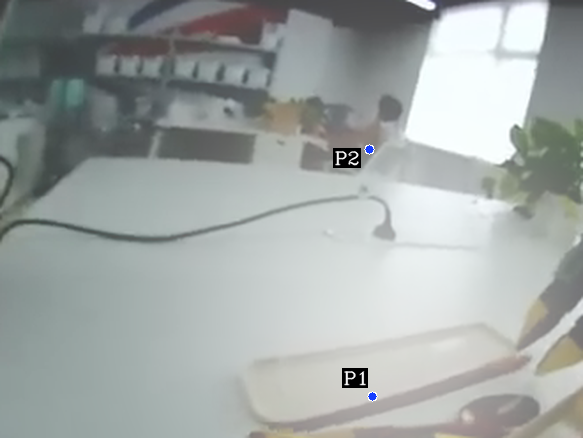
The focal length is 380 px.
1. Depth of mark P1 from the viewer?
0.7 ft
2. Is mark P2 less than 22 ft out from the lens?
yes
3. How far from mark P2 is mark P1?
9.2 ft
